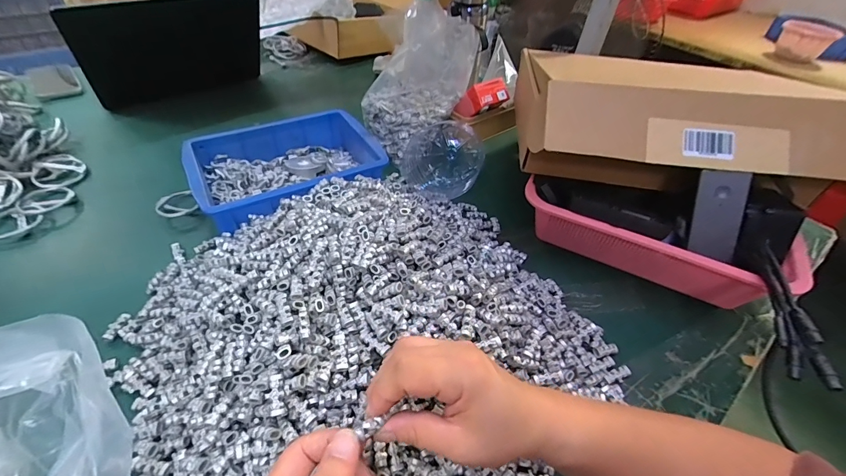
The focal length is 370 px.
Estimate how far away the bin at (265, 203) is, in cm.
53.8
